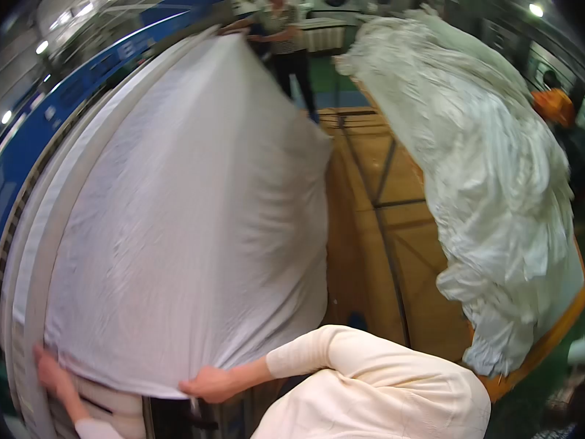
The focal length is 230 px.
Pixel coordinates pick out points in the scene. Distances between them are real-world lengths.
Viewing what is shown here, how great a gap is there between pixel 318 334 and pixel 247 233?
0.647m

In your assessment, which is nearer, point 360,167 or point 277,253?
point 277,253

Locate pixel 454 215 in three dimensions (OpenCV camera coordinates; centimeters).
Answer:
(53.9, -2.1, 60.5)

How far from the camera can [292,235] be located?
1.347 meters

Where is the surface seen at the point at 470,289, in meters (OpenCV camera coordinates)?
(0.554, 0.209, 0.509)

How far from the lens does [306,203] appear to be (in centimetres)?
156.0

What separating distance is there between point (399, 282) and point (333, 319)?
543 millimetres

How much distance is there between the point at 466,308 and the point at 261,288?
0.773 meters

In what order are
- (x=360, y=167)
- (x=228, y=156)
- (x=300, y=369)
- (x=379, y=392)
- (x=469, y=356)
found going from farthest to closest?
1. (x=360, y=167)
2. (x=228, y=156)
3. (x=469, y=356)
4. (x=300, y=369)
5. (x=379, y=392)

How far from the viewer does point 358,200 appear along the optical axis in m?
1.671

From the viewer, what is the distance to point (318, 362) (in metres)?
0.311

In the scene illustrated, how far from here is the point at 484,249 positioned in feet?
1.558

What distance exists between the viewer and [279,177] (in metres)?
1.345

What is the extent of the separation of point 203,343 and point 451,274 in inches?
30.22

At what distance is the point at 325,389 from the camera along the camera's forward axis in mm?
223

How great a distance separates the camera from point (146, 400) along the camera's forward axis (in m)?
0.290

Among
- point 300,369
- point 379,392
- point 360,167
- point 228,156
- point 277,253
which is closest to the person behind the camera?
point 379,392

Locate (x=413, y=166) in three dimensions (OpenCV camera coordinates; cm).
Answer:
(53.6, -24.1, 87.4)

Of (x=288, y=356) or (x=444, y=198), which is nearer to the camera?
(x=288, y=356)

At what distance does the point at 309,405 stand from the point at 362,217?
1.452 m

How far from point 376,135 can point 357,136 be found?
0.408 m

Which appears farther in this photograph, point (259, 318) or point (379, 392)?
point (259, 318)

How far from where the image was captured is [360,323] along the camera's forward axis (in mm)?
1210
